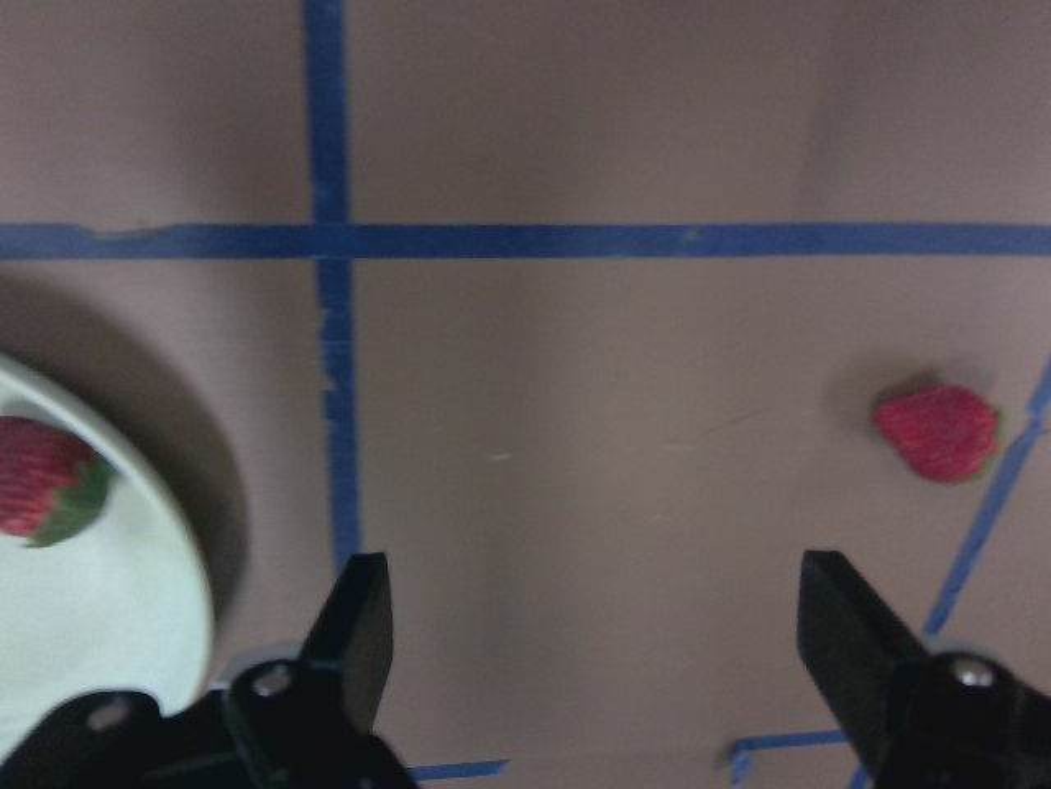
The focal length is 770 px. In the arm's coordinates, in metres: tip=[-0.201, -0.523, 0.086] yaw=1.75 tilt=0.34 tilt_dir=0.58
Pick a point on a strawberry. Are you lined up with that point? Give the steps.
Strawberry: pixel (53, 475)
Spot straight below the gripper: (540, 377)
Gap right in the picture ≈ -0.133 m
Gap up in the picture ≈ -0.003 m
Picture right, in the arm's axes = (cos(yaw), sin(yaw)) = (cos(1.75), sin(1.75)) = (-0.178, 0.984)
Picture up, in the arm's axes = (-sin(yaw), cos(yaw)) = (-0.984, -0.178)
Move = gap right × picture right + gap up × picture up = -0.133 × (-0.178, 0.984) + (-0.003) × (-0.984, -0.178) = (0.027, -0.130) m
New position = tip + move = (-0.201, -0.523) + (0.027, -0.130) = (-0.174, -0.653) m
Distance to move = √(0.027² + (-0.130)²) = 0.133 m
Lined up (within 0.02 m)? 0.133 ≥ 0.02, so no
